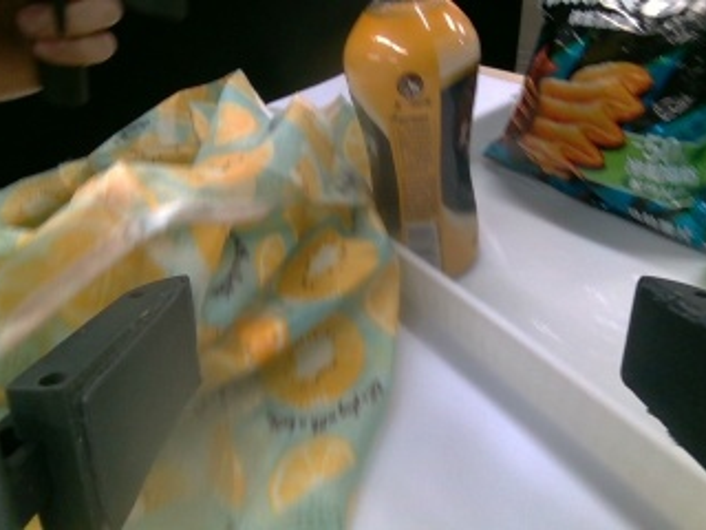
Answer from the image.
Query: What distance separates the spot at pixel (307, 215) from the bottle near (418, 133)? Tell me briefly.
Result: About 6.0 cm, straight-line.
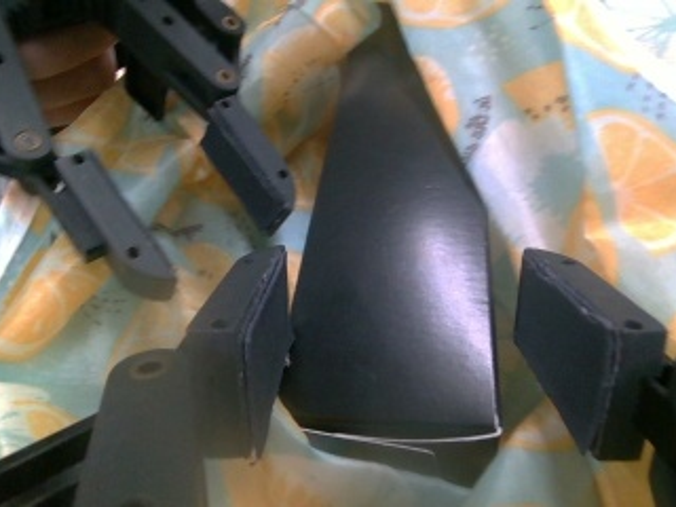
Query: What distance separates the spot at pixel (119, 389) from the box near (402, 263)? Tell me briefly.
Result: About 7.3 cm, straight-line.
